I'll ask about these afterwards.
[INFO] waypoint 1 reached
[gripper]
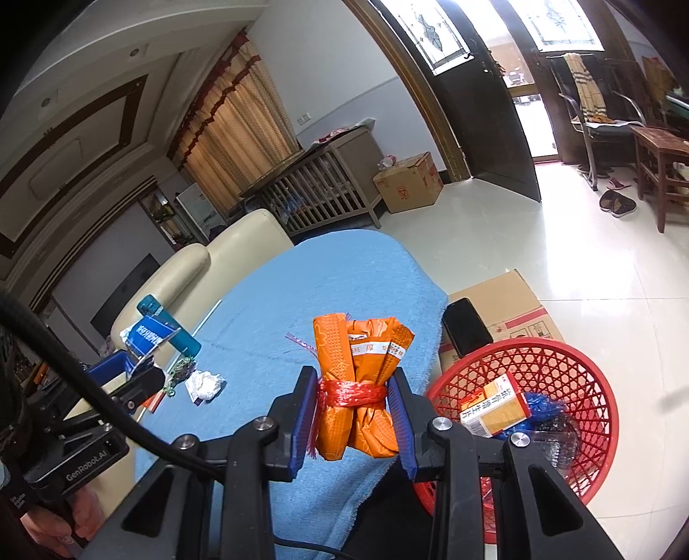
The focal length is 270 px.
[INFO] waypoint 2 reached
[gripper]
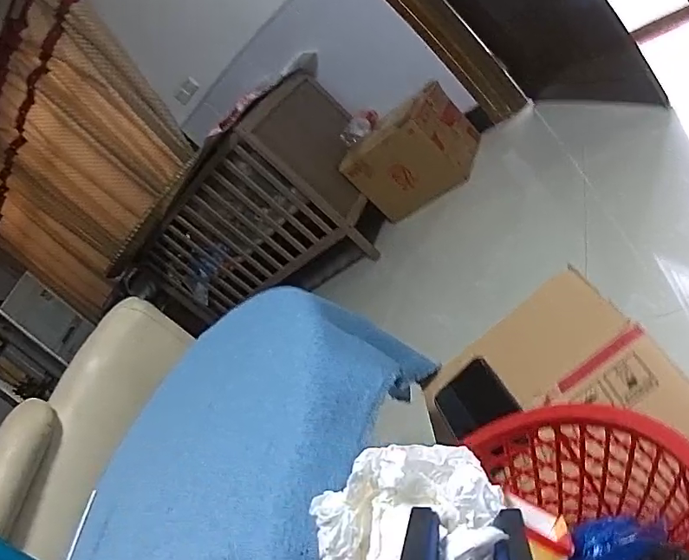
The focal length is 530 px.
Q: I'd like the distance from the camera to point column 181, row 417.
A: 72 centimetres
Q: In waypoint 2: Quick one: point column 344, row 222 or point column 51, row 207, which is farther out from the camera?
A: Point column 51, row 207
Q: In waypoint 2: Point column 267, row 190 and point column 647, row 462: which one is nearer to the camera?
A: Point column 647, row 462
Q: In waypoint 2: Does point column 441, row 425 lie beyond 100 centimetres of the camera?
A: Nope
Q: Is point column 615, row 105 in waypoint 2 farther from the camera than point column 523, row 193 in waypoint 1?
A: Yep
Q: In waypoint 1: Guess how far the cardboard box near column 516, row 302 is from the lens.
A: 46 centimetres
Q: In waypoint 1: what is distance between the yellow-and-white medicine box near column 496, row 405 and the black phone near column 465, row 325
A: 25 centimetres
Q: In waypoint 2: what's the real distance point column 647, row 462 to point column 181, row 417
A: 63 centimetres
